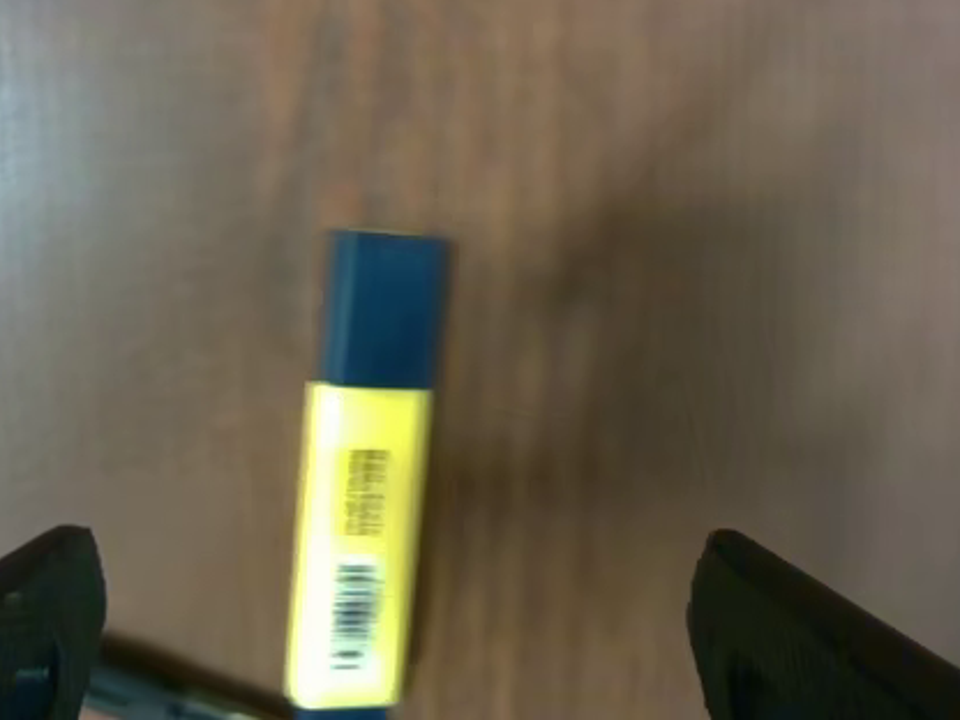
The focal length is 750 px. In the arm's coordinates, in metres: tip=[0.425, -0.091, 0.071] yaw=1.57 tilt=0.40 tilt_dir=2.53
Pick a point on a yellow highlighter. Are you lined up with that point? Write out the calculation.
Yellow highlighter: pixel (365, 513)
Where the gripper would land: (313, 423)
Error right in the image: about 0.011 m
Error up in the image: about -0.020 m
Image right, in the arm's axes = (cos(yaw), sin(yaw)) = (cos(1.57), sin(1.57)) = (0.001, 1.000)
Image up, in the arm's axes = (-sin(yaw), cos(yaw)) = (-1.000, 0.001)
Move = error right * image right + error up * image up = 0.011 * (0.001, 1.000) + (-0.020) * (-1.000, 0.001) = (0.020, 0.011) m
Target = tip + move = (0.425, -0.091) + (0.020, 0.011) = (0.445, -0.080) m
Distance to move = sqrt(0.020^2 + 0.011^2) = 0.023 m
Lined up (within 0.02 m)? 0.023 >= 0.02, so no
